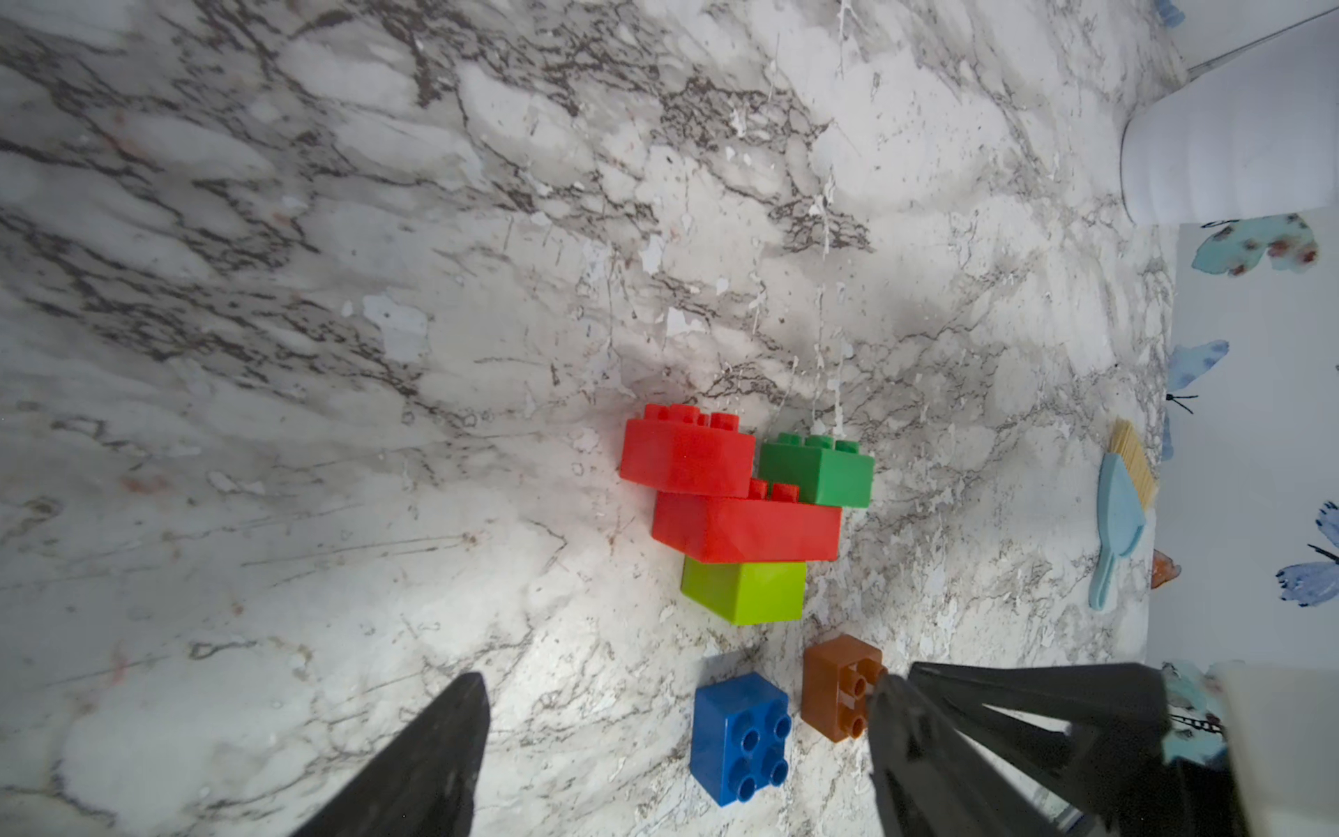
Input: Tell me the width of the blue brick at column 741, row 710 in the real world. Measure in cm. Roughly is fine.
Output: I'd say 3 centimeters.
Input: open gripper how much for the lime green brick at column 750, row 594? Measure in cm. Roughly is fine.
Output: I'd say 2 centimeters.
Input: What is the true length of the lime green brick at column 750, row 594, not its size in pixels? Measure in cm. Roughly is fine.
Output: About 4 centimeters, I think.
Input: Give me the depth of the lime green brick at column 750, row 594. Measure in cm. Roughly is fine.
Output: About 15 centimeters.
